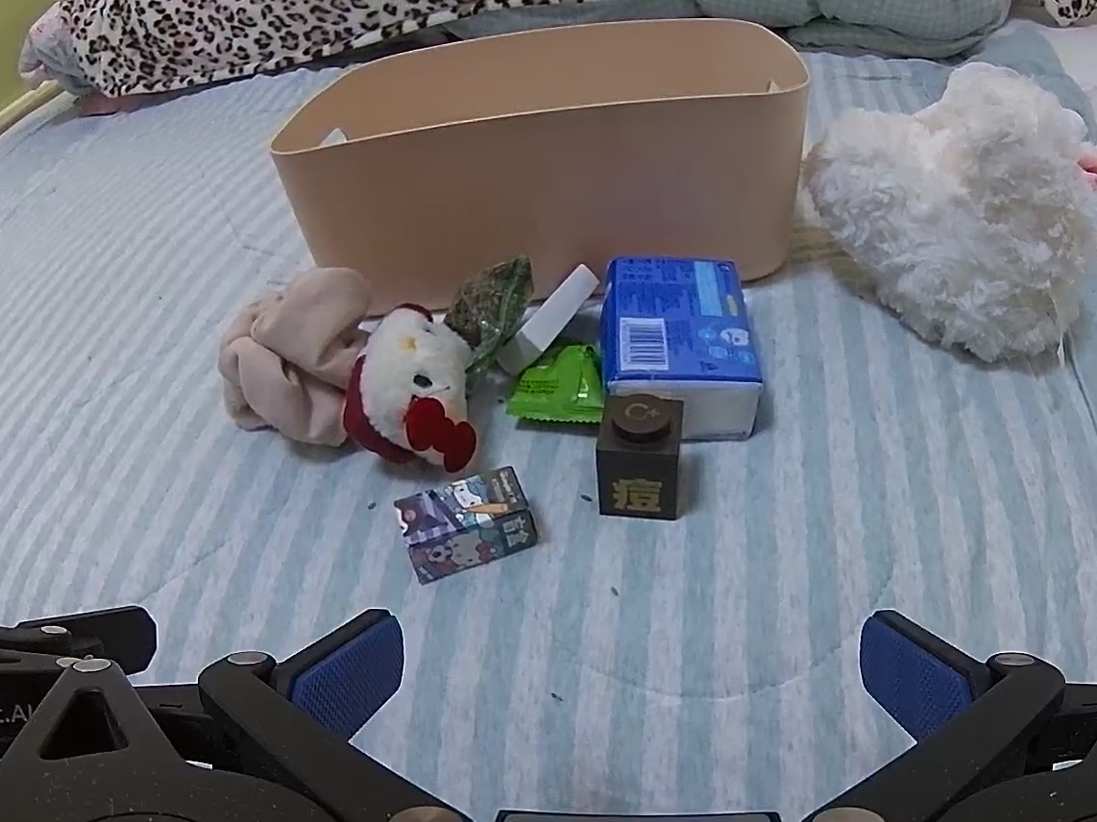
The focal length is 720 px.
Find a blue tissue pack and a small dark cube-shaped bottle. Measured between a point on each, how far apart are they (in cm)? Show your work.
Blue tissue pack: at (674, 316), depth ~ 32.9 cm
Small dark cube-shaped bottle: at (643, 429), depth ~ 27.5 cm
Gap in the image plane ~ 5.6 cm
Depth gap = 32.9 - 27.5 = 5.4 cm
Straight-line distance = sqrt(gap in the image plane**2 + depth gap**2) = sqrt(5.6**2 + 5.4**2) = 7.8 cm
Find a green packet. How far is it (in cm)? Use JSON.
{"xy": [562, 386], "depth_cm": 33.1}
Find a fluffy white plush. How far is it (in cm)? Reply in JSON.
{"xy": [968, 204], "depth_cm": 31.5}
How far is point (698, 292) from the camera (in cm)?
34.2
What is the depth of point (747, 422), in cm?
31.9
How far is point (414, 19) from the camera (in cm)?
72.3
